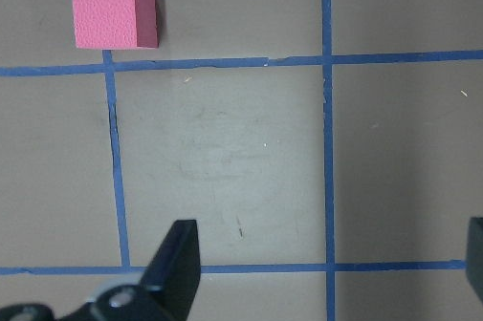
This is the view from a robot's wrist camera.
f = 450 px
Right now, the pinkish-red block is 353 mm from the gripper tips.
